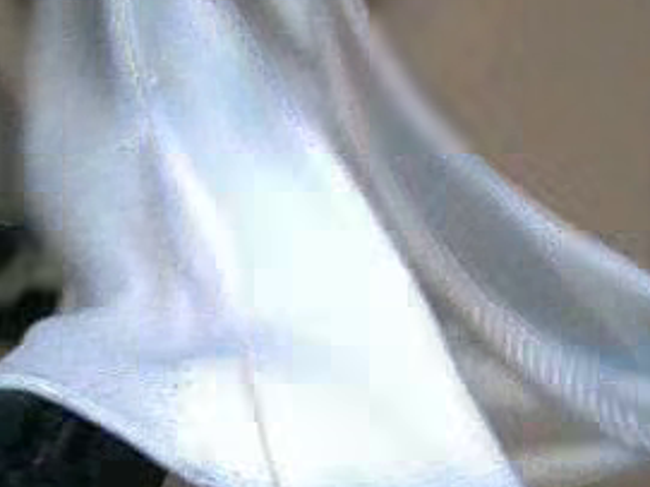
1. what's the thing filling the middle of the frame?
a pale, draped piece of fabric
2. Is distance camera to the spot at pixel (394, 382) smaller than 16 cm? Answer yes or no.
yes
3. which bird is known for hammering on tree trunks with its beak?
the woodpecker
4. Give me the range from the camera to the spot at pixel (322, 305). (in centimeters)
roughly 8 cm
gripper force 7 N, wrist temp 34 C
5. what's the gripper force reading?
7 N
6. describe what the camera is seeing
A blurry close-up of whitish fabric hanging in folds, with a plain brown background at upper right and dark areas at lower left.
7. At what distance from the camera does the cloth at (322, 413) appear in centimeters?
roughly 8 cm
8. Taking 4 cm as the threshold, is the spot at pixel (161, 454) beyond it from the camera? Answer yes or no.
yes
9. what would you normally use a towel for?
It's used for drying things off.
